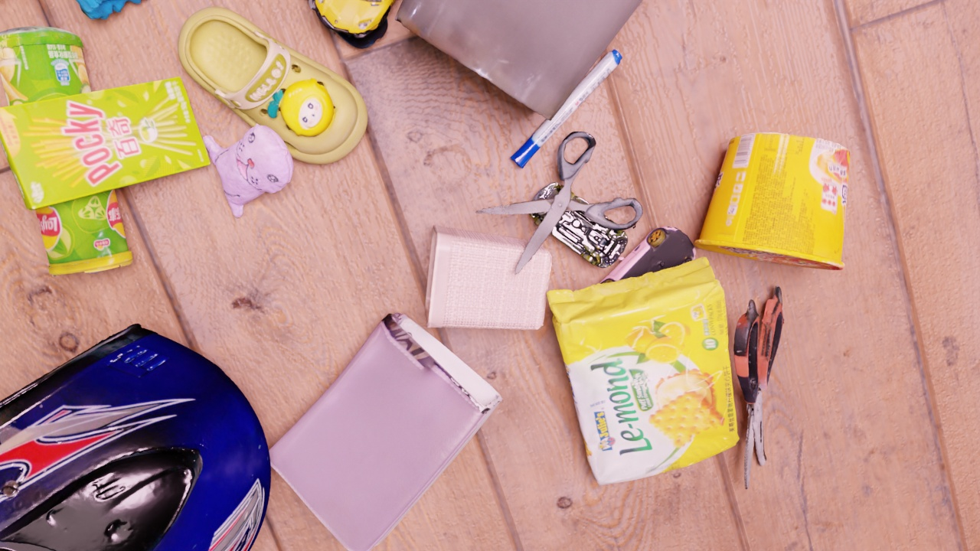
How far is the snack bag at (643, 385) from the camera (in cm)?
70.4
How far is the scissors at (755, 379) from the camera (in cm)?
72.8
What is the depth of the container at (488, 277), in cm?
68.6
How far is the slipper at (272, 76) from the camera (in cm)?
64.4
